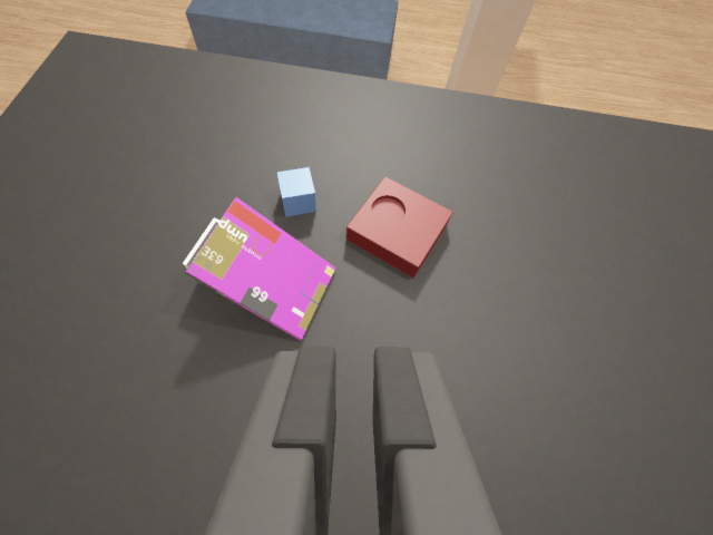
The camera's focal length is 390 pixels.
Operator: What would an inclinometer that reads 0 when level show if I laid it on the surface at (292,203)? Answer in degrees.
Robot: 90
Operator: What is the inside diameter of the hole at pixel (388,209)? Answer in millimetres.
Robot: 32
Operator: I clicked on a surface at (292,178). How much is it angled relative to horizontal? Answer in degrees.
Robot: 0
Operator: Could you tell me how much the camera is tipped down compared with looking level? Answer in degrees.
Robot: 64
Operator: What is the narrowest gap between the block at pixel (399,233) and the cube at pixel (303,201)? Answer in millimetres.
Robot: 42
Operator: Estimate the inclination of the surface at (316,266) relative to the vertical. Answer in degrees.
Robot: 56
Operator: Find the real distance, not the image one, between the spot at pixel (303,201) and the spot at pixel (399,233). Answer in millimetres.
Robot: 95
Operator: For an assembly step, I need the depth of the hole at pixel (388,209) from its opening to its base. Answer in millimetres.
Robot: 5
